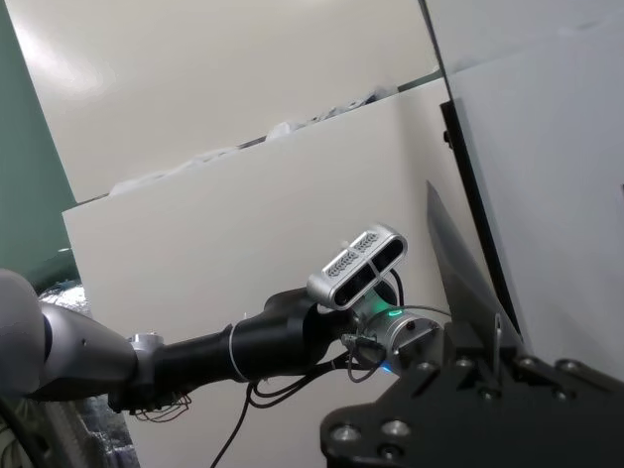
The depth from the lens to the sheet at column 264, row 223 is 105.8 centimetres.
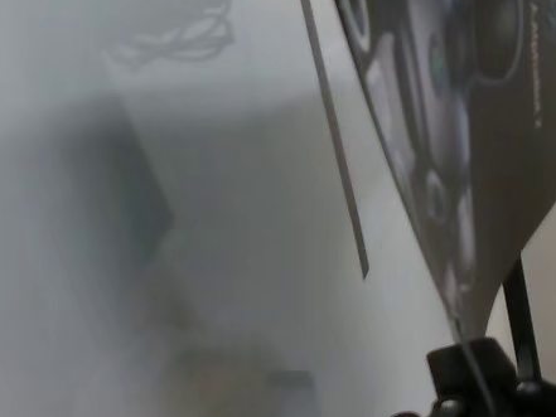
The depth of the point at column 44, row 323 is 29.8 centimetres.
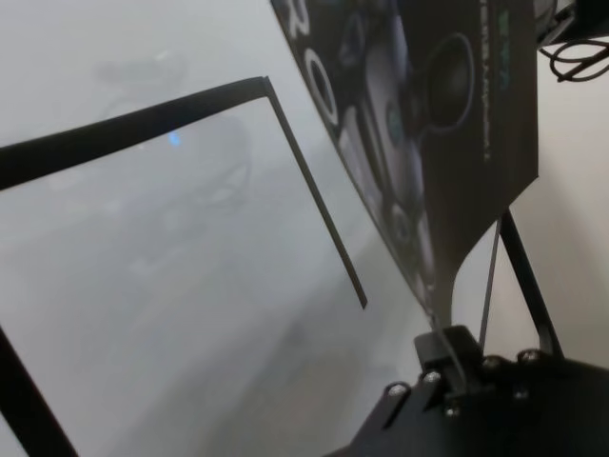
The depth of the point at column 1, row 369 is 28.4 centimetres.
